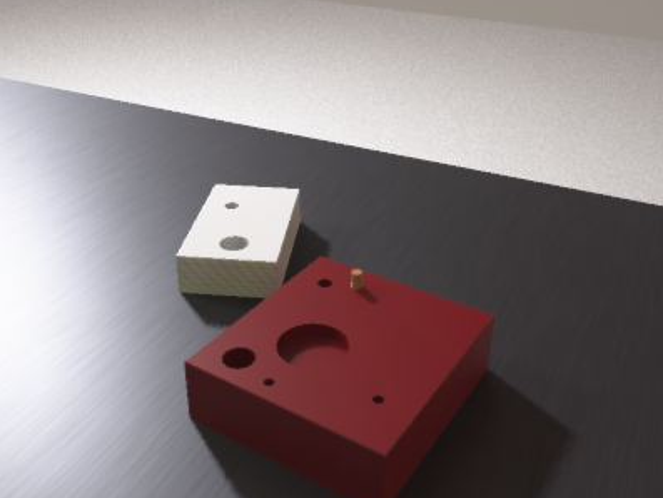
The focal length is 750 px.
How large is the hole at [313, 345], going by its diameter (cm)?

3

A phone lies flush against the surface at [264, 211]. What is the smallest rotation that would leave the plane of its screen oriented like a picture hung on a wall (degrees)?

90

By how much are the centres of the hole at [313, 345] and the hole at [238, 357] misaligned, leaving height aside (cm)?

3

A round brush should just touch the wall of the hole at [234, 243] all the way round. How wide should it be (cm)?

2

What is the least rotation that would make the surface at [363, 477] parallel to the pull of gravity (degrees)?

0

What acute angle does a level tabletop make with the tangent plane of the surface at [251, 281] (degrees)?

90

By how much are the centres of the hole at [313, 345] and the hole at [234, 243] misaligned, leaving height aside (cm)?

12

